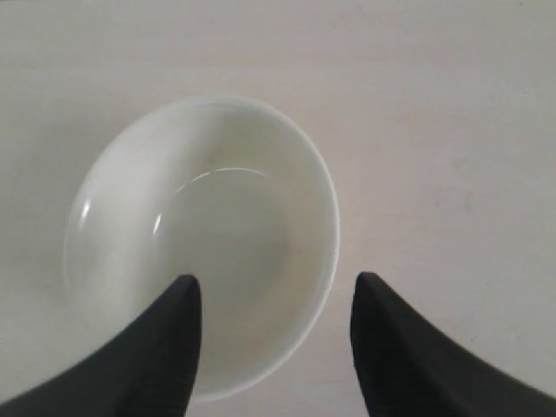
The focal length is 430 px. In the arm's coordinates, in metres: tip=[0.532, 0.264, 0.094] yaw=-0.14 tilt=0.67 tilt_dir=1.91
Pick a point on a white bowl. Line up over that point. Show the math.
White bowl: pixel (213, 190)
Spot straight below the gripper: (336, 300)
Offset right in the image ≈ -0.068 m
Offset up in the image ≈ 0.057 m
Image right, in the arm's axes = (cos(yaw), sin(yaw)) = (cos(-0.14), sin(-0.14)) = (0.990, -0.140)
Image up, in the arm's axes = (-sin(yaw), cos(yaw)) = (0.140, 0.990)
Move = offset right × image right + offset up × image up = -0.068 × (0.990, -0.140) + 0.057 × (0.140, 0.990) = (-0.059, 0.066) m
Target = tip + move = (0.532, 0.264) + (-0.059, 0.066) = (0.473, 0.330) m
Length of the move = √((-0.059)² + 0.066²) = 0.089 m
Lined up to begin with (within 0.02 m)? 0.089 ≥ 0.02, so no
